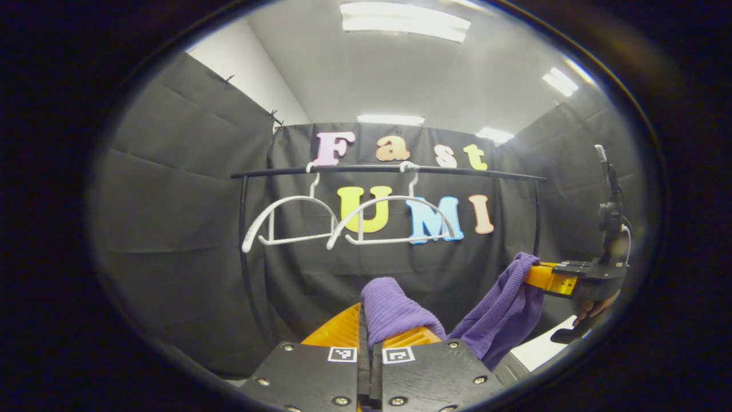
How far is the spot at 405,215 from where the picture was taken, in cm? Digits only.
105.9
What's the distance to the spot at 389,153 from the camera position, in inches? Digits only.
47.9
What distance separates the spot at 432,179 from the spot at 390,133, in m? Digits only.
0.517
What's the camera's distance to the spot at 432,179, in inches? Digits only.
44.7
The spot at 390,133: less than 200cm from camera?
Yep
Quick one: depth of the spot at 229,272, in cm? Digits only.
67.8
